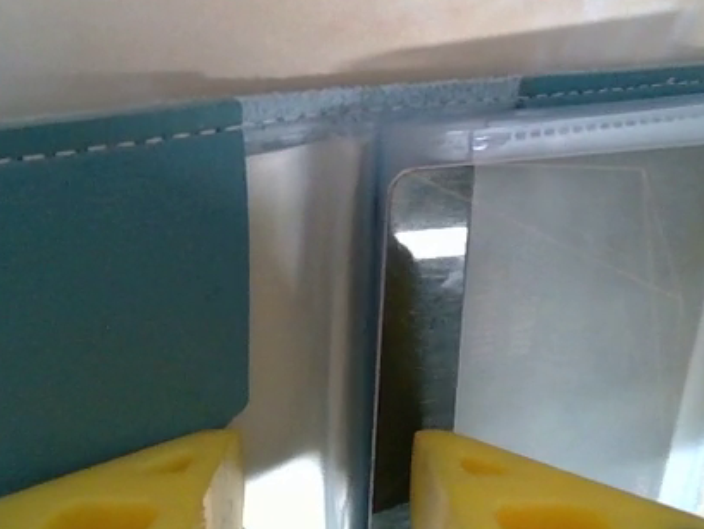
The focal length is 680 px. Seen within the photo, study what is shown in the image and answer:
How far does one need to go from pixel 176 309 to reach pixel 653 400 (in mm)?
84

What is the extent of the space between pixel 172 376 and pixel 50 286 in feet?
0.07

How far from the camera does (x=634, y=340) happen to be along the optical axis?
0.11 metres

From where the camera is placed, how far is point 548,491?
75 mm

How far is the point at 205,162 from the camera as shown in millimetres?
76

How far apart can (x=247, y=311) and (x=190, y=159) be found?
0.02 meters

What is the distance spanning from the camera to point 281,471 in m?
0.10

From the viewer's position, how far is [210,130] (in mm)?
76

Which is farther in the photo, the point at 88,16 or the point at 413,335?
the point at 413,335

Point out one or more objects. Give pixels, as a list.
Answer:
- clear sleeves (307,312)

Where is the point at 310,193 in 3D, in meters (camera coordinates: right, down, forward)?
(-0.005, -0.009, 0.088)

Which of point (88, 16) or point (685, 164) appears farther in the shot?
point (685, 164)

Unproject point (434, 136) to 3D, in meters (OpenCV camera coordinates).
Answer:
(0.010, -0.015, 0.081)

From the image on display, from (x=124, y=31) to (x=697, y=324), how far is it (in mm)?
98

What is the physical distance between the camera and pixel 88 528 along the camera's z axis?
73mm

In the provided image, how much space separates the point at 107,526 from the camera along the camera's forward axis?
7.3cm

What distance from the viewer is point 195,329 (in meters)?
0.08
